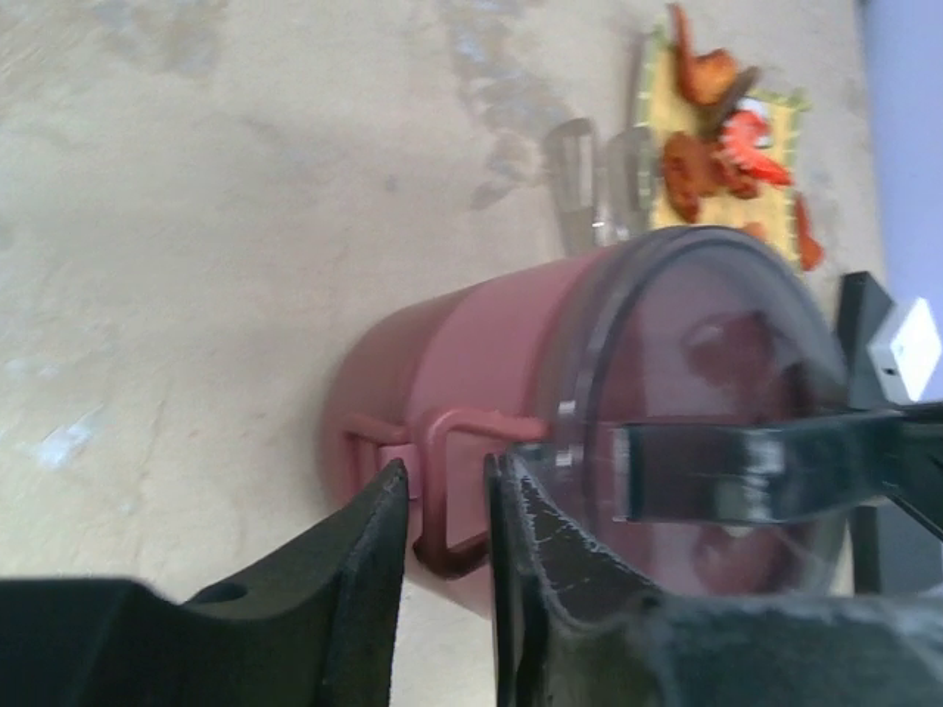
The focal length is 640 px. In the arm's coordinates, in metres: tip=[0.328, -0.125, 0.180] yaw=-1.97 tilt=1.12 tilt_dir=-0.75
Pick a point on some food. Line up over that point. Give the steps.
Food: at (705, 72)
Spot straight below the gripper: (436, 463)
Error right in the image ~ 0.300 m
Error up in the image ~ 0.293 m
Image right, in the arm's axes = (cos(yaw), sin(yaw)) = (cos(-1.97), sin(-1.97)) = (-0.389, -0.921)
Image up, in the arm's axes = (-sin(yaw), cos(yaw)) = (0.921, -0.389)
Move = error right * image right + error up * image up = 0.300 * (-0.389, -0.921) + 0.293 * (0.921, -0.389) = (0.153, -0.390) m
Goal = tip + move = (0.328, -0.125) + (0.153, -0.390) = (0.481, -0.515) m
Distance to move = sqrt(0.153**2 + (-0.390)**2) = 0.419 m
Already lined up (within 0.02 m)? 0.419 >= 0.02, so no
